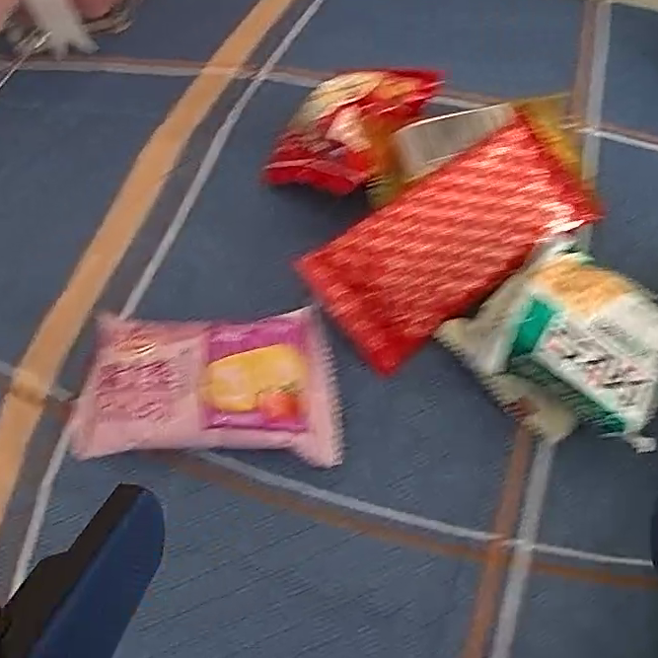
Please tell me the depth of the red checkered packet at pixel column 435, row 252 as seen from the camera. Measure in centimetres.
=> 24.6
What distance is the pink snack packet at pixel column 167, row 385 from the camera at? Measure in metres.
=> 0.215
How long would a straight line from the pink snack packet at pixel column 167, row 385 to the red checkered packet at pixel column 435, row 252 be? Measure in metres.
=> 0.119
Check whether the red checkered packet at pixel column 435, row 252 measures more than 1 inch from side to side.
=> yes
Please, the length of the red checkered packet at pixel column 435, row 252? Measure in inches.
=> 4.6
